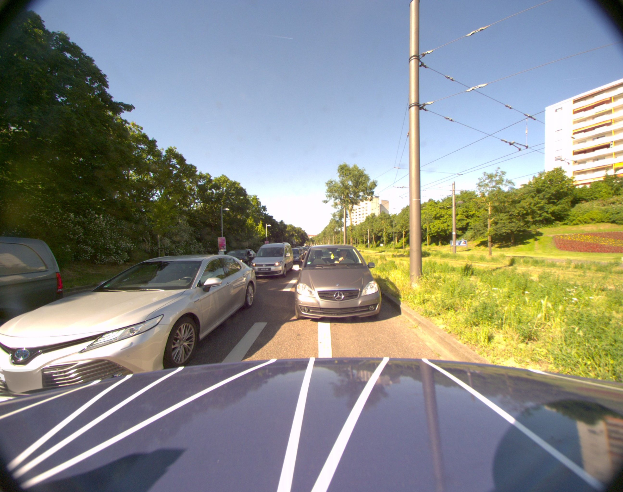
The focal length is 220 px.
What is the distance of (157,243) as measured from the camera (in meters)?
20.5

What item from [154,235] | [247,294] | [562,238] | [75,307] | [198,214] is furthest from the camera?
[562,238]

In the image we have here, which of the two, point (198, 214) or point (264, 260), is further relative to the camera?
point (198, 214)

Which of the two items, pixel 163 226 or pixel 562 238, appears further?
pixel 562 238

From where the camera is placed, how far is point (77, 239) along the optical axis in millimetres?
13358

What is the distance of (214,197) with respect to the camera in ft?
87.1

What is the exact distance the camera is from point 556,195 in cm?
3481

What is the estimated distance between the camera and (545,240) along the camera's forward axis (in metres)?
32.9

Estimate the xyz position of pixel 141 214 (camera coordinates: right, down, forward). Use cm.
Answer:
(-1668, -333, 2136)

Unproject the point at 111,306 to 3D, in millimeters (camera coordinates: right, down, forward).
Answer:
(-2762, 792, 3004)

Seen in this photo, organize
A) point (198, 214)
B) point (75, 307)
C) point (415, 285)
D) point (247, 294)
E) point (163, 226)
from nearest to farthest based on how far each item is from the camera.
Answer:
point (75, 307)
point (247, 294)
point (415, 285)
point (163, 226)
point (198, 214)

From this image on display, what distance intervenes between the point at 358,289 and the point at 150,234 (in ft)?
74.6

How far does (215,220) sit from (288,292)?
2680 centimetres

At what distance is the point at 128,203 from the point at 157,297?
2047cm

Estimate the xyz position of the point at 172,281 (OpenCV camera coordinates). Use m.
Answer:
(-2.92, 0.68, 4.55)

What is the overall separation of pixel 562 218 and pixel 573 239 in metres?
7.27

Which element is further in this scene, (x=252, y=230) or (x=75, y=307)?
(x=252, y=230)

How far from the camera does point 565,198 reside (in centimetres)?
3440

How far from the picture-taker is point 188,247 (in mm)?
22473

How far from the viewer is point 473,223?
4450 cm

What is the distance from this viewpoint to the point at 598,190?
36.0m

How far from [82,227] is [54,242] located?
12.7 feet

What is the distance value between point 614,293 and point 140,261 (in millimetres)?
23787
